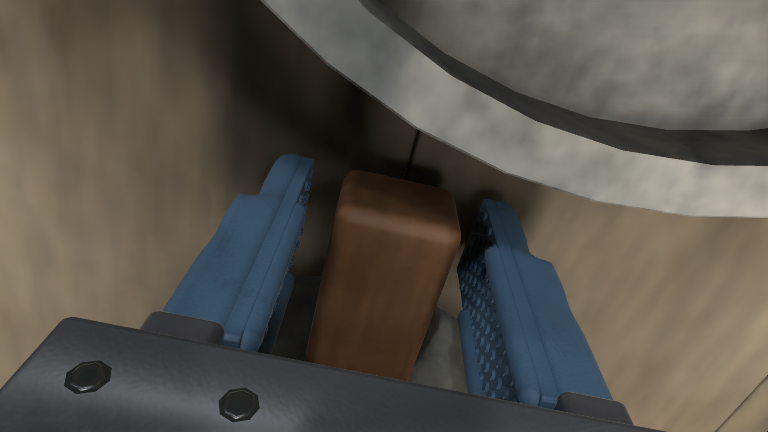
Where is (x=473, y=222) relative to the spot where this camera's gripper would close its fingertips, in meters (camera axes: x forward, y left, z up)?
(0.013, -0.029, -0.002)

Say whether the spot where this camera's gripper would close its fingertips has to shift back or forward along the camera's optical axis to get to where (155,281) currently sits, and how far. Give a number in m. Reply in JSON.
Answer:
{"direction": "forward", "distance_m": 0.032}

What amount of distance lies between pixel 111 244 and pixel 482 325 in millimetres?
138

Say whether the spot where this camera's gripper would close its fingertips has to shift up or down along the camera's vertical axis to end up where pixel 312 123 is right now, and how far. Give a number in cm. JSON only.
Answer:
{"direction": "up", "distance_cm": 2.9}

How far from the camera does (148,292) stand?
0.188 metres

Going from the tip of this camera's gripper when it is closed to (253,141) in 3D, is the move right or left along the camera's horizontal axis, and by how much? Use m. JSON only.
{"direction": "left", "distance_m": 0.044}

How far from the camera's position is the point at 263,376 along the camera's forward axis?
0.205 ft

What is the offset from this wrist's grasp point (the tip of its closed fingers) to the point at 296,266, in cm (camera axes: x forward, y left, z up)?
(2.6, 3.4, -1.9)

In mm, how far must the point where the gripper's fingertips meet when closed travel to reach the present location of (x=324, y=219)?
27

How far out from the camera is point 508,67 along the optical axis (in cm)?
10.6

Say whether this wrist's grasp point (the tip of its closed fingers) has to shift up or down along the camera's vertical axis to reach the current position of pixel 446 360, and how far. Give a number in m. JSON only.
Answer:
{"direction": "down", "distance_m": 0.049}

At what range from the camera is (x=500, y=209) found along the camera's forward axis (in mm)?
142

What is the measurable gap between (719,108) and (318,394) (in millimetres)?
107

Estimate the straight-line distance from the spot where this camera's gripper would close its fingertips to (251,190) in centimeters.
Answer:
4.9

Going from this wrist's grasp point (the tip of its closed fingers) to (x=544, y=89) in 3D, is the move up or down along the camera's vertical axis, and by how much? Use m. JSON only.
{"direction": "up", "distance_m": 0.028}

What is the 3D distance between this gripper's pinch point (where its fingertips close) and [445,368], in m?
0.054

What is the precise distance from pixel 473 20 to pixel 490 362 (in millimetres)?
76

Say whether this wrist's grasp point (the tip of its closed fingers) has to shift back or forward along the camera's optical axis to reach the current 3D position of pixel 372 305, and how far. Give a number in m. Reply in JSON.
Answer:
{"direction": "back", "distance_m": 0.026}

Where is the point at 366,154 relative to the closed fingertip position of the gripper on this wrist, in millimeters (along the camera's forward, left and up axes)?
(2, 7, 20)

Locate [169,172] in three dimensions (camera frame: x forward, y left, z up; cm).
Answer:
(16.1, 7.2, 1.5)
